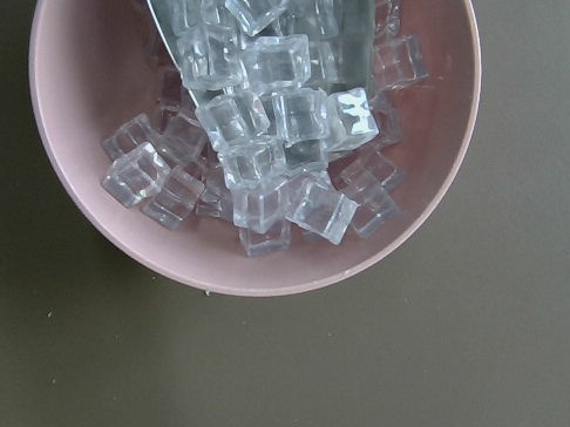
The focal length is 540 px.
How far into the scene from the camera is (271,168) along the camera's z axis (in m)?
0.257

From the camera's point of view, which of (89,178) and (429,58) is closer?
(89,178)

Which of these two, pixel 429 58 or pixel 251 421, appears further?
pixel 251 421

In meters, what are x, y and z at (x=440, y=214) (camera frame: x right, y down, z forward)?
(0.100, 0.000, 0.353)

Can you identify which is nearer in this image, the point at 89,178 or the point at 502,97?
the point at 89,178

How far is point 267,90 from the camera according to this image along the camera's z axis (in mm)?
240

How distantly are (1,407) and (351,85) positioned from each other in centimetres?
29.2

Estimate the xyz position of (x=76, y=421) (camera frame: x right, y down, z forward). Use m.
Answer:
(-0.133, 0.133, 0.349)

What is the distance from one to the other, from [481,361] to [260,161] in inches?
8.69

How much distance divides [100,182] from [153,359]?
13.8cm

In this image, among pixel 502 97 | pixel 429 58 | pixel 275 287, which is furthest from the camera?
pixel 502 97

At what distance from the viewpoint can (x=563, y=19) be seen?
1.124 ft

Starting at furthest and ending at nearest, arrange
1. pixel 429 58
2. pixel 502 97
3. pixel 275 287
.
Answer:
pixel 502 97 > pixel 429 58 > pixel 275 287

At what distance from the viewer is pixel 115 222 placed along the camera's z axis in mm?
250

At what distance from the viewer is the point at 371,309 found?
35.7 cm

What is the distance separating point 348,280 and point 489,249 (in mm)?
95

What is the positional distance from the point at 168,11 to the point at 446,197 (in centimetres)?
21.0

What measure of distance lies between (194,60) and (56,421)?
0.252 m

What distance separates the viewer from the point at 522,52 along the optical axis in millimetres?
343

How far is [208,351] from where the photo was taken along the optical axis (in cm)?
35.1

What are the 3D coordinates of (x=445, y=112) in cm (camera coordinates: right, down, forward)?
(7.9, -5.0, 26.8)

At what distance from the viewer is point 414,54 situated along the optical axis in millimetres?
282

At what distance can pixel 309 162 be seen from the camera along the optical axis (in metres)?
0.263
